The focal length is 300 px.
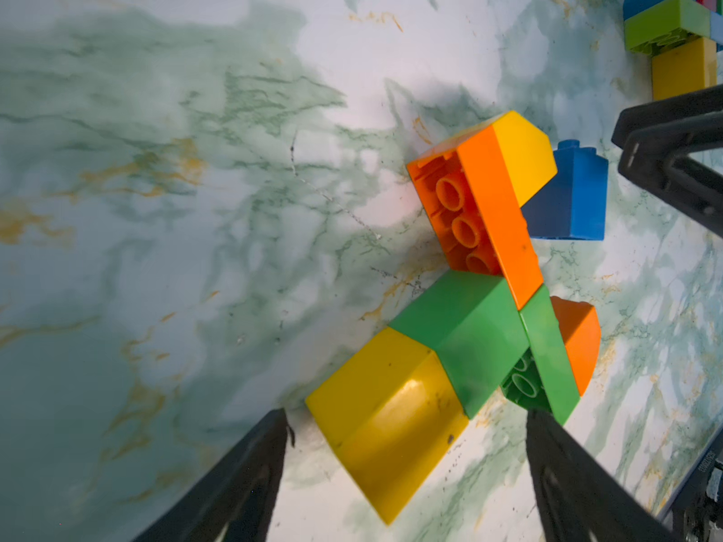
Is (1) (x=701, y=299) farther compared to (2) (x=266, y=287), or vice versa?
(1) (x=701, y=299)

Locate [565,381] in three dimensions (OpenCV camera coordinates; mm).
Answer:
(94, 47, 130)

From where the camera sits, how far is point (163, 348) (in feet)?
0.311

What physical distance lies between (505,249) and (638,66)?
0.232 m

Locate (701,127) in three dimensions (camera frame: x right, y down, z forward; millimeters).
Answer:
(112, -44, 84)

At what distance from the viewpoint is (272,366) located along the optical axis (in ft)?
0.353

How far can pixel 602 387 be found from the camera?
0.209 metres

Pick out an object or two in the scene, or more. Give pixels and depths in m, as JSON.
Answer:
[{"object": "yellow end brick", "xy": [384, 422], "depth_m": 0.094}]

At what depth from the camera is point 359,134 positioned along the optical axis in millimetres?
113

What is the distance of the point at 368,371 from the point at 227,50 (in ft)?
0.344

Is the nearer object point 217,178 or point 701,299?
point 217,178

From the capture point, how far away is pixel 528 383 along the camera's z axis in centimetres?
13.0

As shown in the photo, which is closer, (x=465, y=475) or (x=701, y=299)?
(x=465, y=475)

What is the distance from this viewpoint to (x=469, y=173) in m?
0.099

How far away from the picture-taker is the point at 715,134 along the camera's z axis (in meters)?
0.084

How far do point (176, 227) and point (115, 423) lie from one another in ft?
0.167

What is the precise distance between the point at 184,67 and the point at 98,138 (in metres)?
0.028

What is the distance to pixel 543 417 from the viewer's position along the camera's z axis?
0.274 ft
